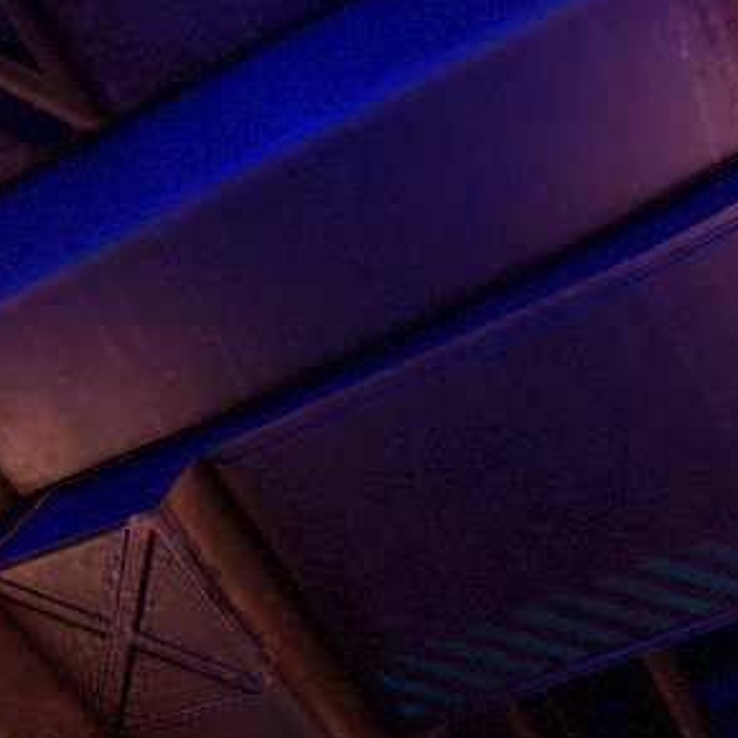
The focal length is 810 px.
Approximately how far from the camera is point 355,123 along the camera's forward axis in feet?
3.92

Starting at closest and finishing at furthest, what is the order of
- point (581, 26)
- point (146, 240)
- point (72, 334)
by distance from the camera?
point (581, 26) < point (146, 240) < point (72, 334)

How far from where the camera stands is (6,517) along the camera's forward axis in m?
1.51

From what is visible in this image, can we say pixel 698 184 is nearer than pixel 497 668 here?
Yes

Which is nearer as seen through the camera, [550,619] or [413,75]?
[413,75]

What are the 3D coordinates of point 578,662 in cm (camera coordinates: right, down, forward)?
(37, 50, 137)

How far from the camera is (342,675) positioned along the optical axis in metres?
1.43

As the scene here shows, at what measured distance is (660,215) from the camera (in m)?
1.18

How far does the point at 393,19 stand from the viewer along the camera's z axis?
123cm

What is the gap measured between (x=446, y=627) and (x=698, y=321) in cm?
66

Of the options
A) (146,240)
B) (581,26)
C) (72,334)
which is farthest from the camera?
(72,334)

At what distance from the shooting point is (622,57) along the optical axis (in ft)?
3.80

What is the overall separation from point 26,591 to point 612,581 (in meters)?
0.92

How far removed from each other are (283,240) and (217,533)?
0.46 meters

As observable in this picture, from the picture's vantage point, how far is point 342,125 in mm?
1197

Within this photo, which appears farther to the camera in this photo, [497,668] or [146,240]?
[497,668]

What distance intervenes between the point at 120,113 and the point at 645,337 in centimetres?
92

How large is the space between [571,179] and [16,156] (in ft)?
3.07

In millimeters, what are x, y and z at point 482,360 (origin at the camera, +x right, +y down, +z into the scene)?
(172, -14, 1173)

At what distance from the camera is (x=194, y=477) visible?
1.29 m

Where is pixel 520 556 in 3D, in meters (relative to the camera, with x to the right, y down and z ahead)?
(0.25, 0.30, 1.30)

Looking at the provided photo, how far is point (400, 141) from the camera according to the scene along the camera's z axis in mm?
1200

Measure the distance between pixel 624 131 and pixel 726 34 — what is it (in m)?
0.21
